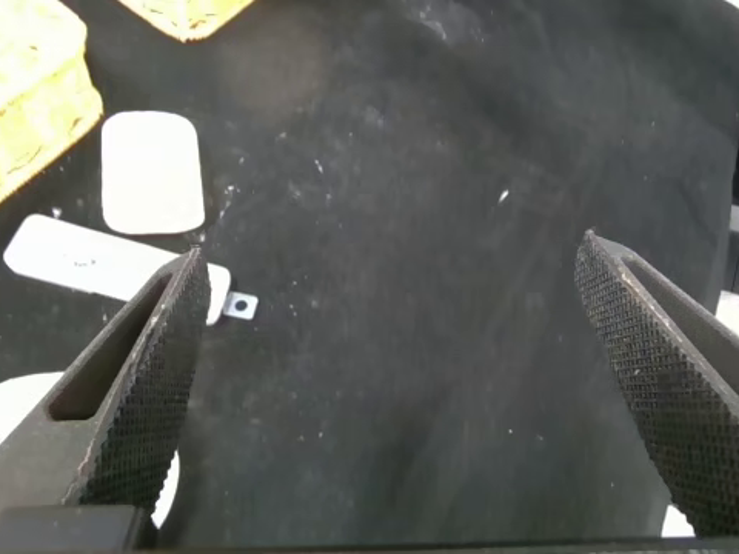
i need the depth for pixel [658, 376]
9.1 cm
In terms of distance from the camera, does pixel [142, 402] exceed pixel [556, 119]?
No
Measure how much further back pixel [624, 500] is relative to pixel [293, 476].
4.9 cm
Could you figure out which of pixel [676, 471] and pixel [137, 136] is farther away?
Pixel [137, 136]
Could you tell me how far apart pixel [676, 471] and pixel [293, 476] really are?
23.2 cm
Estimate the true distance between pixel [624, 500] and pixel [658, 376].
29.6 cm
